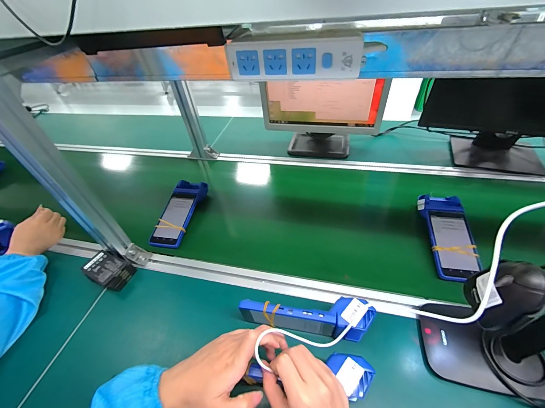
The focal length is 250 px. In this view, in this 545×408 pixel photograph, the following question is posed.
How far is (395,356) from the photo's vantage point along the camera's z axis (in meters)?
0.419

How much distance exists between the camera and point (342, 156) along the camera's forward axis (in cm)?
84.1

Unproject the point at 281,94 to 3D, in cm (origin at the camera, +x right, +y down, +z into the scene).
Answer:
(2.9, -34.2, 77.2)

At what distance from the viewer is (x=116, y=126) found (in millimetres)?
1320

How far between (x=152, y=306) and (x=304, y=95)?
69.3cm

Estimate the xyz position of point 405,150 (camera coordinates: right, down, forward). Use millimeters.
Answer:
(465, -188, 868)

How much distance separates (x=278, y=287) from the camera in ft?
1.789

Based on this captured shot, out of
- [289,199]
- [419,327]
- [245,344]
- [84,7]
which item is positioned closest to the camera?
[84,7]

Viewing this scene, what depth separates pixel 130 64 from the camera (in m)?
0.992

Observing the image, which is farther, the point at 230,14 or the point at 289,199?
the point at 289,199

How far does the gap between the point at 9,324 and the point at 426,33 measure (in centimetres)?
87.1

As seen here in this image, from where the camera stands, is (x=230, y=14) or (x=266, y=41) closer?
(x=230, y=14)

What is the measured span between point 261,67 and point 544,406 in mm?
647

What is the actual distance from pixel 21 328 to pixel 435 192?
3.521 ft

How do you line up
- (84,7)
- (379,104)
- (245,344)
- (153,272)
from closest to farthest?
(84,7), (245,344), (153,272), (379,104)

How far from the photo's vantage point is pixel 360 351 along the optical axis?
16.84 inches

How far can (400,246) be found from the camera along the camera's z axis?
0.592 m

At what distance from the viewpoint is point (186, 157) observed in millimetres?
928

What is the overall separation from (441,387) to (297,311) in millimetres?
244

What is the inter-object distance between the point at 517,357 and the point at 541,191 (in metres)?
0.686

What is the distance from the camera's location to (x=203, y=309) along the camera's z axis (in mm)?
515

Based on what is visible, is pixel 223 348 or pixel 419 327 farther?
pixel 419 327

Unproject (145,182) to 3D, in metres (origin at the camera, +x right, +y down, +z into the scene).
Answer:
(-0.562, -0.094, 1.102)
